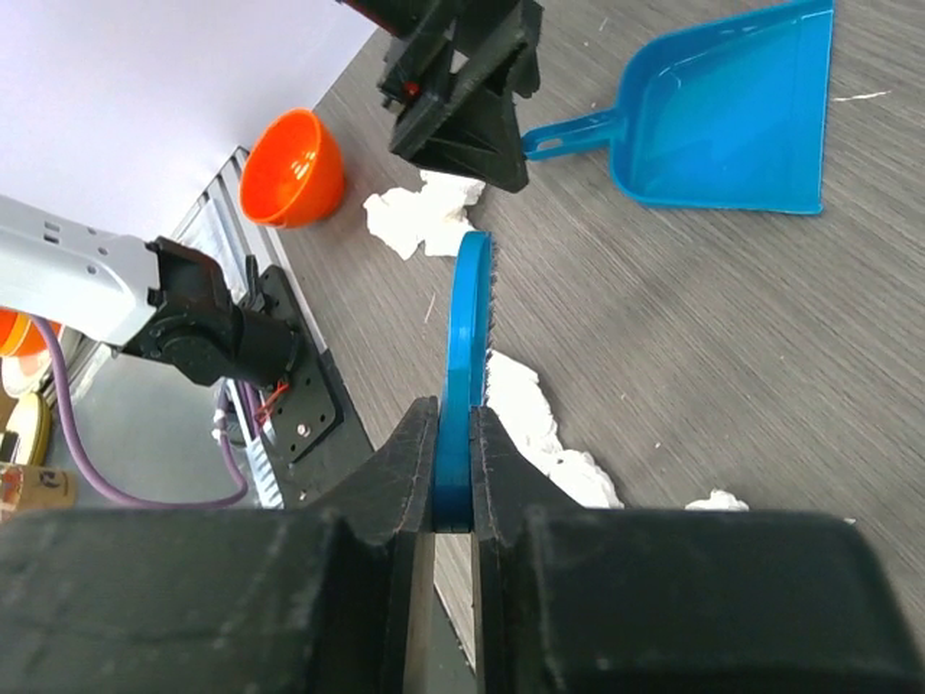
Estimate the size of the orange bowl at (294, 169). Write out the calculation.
Real span ~ 11.0 cm
Edge pixels: (291, 110), (291, 227)
Span in pixels = 227 - 110 = 117 px
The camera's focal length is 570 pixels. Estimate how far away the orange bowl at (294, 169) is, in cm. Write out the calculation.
Depth = focal length * real span / span in pixels = 570 * 11.0 / 117 = 53.6 cm
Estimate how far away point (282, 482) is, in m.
0.476
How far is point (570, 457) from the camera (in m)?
0.327
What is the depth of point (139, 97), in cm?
59.6
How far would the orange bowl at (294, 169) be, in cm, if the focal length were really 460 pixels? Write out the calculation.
Depth = focal length * real span / span in pixels = 460 * 11.0 / 117 = 43.2 cm
